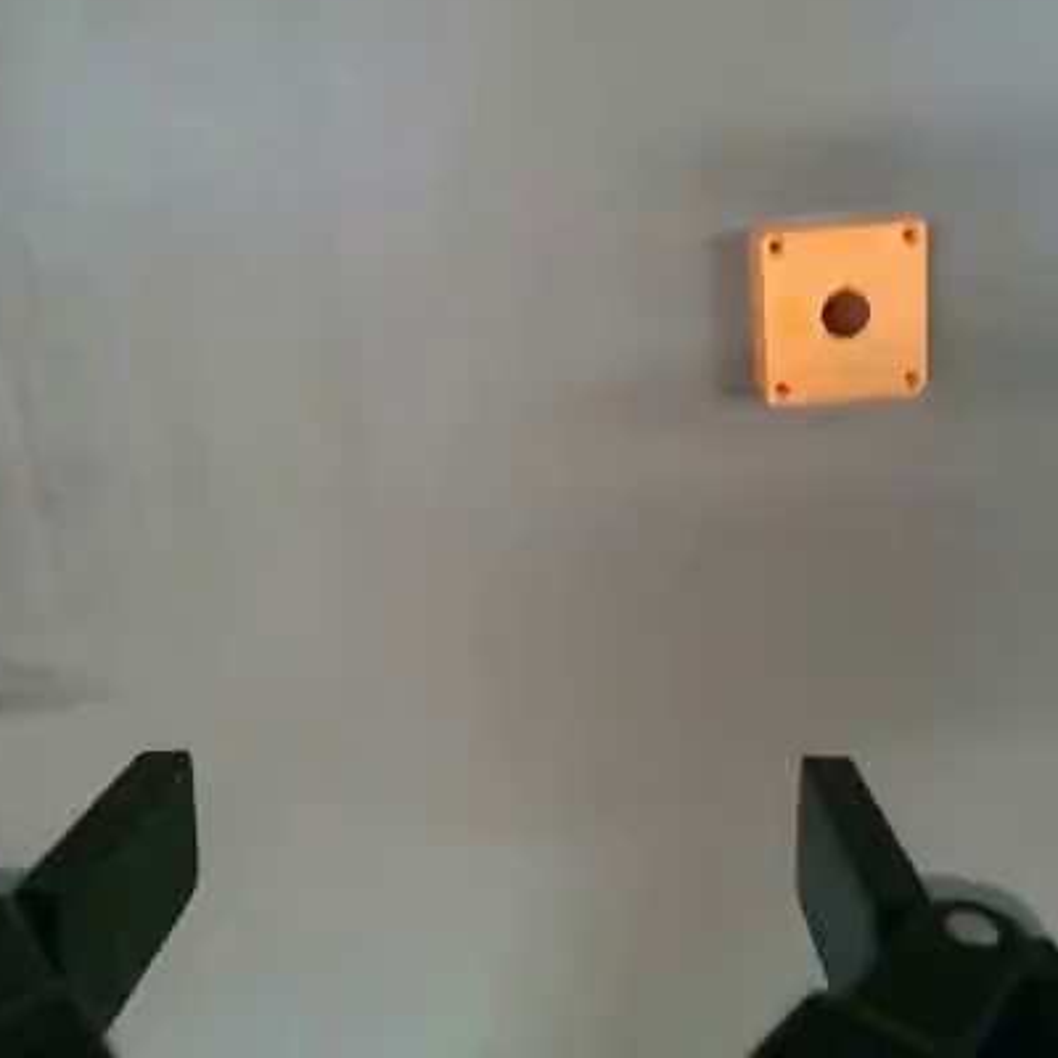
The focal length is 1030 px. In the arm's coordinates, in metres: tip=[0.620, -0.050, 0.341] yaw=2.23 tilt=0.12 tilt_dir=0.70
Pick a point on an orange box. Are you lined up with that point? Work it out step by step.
Orange box: pixel (837, 289)
Where the gripper would land: (547, 367)
Offset right in the picture: about 0.128 m
Offset up in the picture: about 0.038 m
Picture right, in the arm's axes = (cos(yaw), sin(yaw)) = (cos(2.23), sin(2.23)) = (-0.612, 0.790)
Picture up, in the arm's axes = (-sin(yaw), cos(yaw)) = (-0.790, -0.612)
Move = offset right * picture right + offset up * picture up = 0.128 * (-0.612, 0.790) + 0.038 * (-0.790, -0.612) = (-0.108, 0.078) m
Target = tip + move = (0.620, -0.050) + (-0.108, 0.078) = (0.512, 0.028) m
Distance to move = sqrt((-0.108)^2 + 0.078^2) = 0.133 m
Lined up (within 0.02 m)? 0.133 >= 0.02, so no
